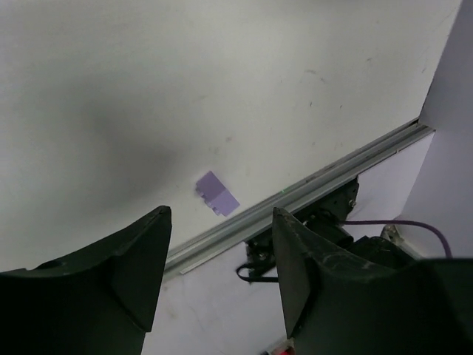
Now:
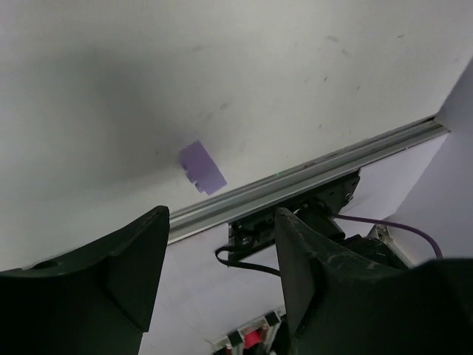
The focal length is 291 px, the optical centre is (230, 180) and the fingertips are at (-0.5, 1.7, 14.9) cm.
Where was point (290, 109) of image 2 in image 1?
[284, 134]
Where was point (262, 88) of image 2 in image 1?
[258, 120]
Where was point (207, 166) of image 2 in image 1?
[220, 191]
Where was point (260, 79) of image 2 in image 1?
[255, 113]
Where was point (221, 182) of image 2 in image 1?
[234, 204]
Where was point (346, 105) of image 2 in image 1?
[333, 122]
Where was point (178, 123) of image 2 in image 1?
[192, 159]
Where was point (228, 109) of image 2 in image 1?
[232, 141]
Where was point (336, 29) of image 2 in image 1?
[313, 64]
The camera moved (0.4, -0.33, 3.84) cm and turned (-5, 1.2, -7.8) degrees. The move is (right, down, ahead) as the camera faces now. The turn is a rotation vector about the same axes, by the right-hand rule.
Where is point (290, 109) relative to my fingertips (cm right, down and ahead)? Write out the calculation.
In image 1: (284, 134)
Lens distortion: small
Without the rotation = (284, 134) rotated by (5, -1.2, 7.8) degrees = (286, 115)
Shift in y = 115 - 109 = 6 px, too small to triangulate
Estimated depth ~ 26.5 cm
Right of the camera = (x - centre x) * depth / focal length = (290 - 230) * 26.5 / 291 = 5.5 cm
Down from the camera = (y - centre y) * depth / focal length = (109 - 180) * 26.5 / 291 = -6.5 cm
From the fingertips = (right, down, depth) - fingertips = (5.5, -6.5, 26.5) - (-0.5, 1.7, 14.9) = (6.0, -8.2, 11.6) cm
Would the fingertips close on that exact spot? no
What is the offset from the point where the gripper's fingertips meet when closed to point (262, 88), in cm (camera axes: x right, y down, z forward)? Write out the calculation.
In image 1: (258, 120)
Lens distortion: small
Without the rotation = (258, 120) rotated by (5, -1.2, 7.8) degrees = (262, 97)
Shift in y = 97 - 88 = 9 px, too small to triangulate
Estimated depth ~ 23.3 cm
Right of the camera = (x - centre x) * depth / focal length = (262 - 230) * 23.3 / 291 = 2.6 cm
Down from the camera = (y - centre y) * depth / focal length = (88 - 180) * 23.3 / 291 = -7.4 cm
From the fingertips = (right, down, depth) - fingertips = (2.6, -7.4, 23.3) - (-0.5, 1.7, 14.9) = (3.1, -9.1, 8.4) cm
Would the fingertips close on that exact spot? no
